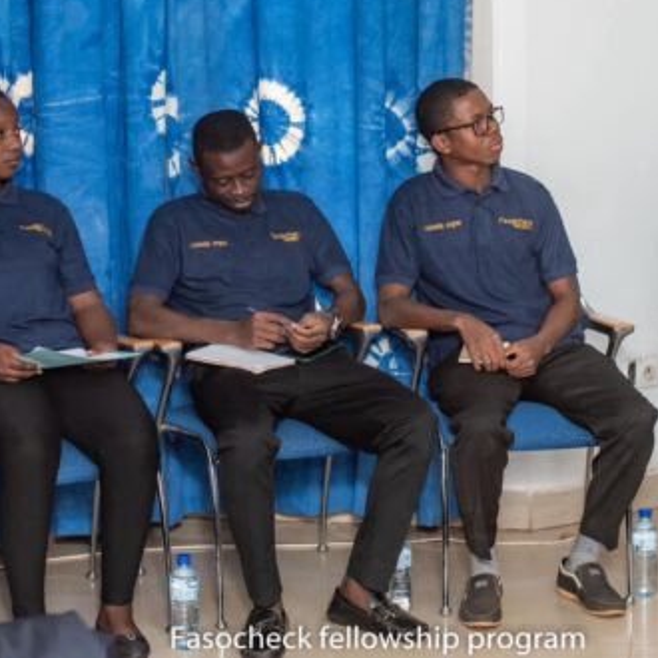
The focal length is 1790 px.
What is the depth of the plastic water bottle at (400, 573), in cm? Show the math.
Endpoints: (405, 542), (405, 611)
Actual size ~ 18.0 cm
Size in the image = 611 - 542 = 69 px
Depth = focal length * actual size / size in the image = 1790 * 18.0 / 69 = 467.0 cm
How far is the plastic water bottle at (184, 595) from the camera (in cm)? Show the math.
Endpoints: (184, 551), (184, 650)
Actual size ~ 24.1 cm
Size in the image = 650 - 551 = 99 px
Depth = focal length * actual size / size in the image = 1790 * 24.1 / 99 = 435.7 cm
